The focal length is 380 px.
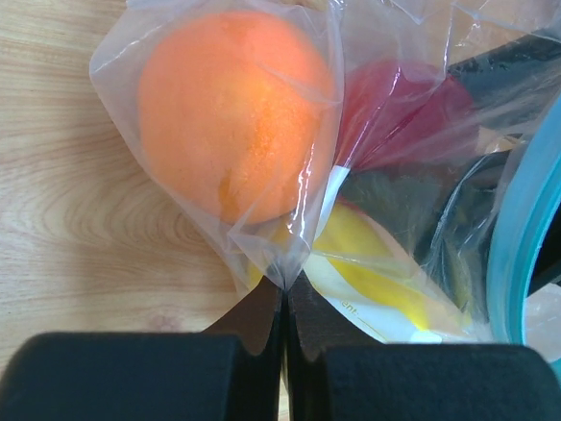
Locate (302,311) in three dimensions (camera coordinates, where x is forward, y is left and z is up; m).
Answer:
(0.092, -0.005, -0.025)

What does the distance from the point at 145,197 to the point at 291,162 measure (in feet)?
0.242

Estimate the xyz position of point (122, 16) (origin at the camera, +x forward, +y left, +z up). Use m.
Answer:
(0.156, 0.065, 0.080)

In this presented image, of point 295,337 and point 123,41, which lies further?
point 123,41

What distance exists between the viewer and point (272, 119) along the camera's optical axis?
0.421ft

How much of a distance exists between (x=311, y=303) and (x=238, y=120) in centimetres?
6.5

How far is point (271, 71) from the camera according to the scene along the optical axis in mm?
129

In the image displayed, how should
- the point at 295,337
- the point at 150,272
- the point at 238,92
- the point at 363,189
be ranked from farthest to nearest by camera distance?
the point at 150,272
the point at 363,189
the point at 238,92
the point at 295,337

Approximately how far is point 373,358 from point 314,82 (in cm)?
11.9

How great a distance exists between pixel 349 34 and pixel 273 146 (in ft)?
0.373

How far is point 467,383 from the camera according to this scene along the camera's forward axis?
3.0 centimetres

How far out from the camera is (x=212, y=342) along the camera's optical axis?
0.033 m

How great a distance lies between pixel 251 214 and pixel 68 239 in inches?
3.10

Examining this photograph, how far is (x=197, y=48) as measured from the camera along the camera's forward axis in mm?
128

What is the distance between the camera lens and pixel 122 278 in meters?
0.164

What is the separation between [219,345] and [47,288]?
0.148 meters

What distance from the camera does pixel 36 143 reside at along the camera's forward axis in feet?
0.476

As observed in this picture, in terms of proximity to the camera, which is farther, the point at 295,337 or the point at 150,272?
the point at 150,272

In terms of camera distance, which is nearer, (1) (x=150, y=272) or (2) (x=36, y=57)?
(2) (x=36, y=57)

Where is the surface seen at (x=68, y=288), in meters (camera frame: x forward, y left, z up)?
(0.154, 0.087, -0.032)

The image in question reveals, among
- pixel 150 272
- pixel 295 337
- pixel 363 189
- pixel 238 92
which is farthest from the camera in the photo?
pixel 150 272

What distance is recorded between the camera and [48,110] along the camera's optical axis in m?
0.146

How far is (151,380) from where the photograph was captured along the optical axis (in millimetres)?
31
